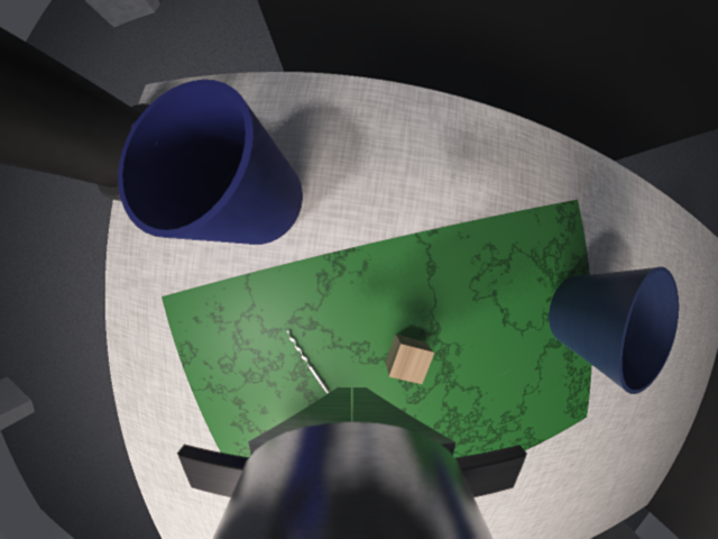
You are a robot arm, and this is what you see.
Measured from the camera, the cup at 605,318 is 13.3 cm away.
The depth of the mug at 201,165 is 15.3 cm.
Relative to the camera, the block at 408,359 sits at a depth of 18.2 cm.
From where the picture was taken, pixel 295,275 is about 20.1 cm away.
Seen from the camera, pixel 193,127 lies at a depth of 12.0 cm.
Comparing pixel 192,207 with pixel 570,464, the object at greater depth is pixel 570,464.
The depth of pixel 71,334 is 102.8 cm.
From the viewpoint of this photo, pixel 503,266 is 20.4 cm away.
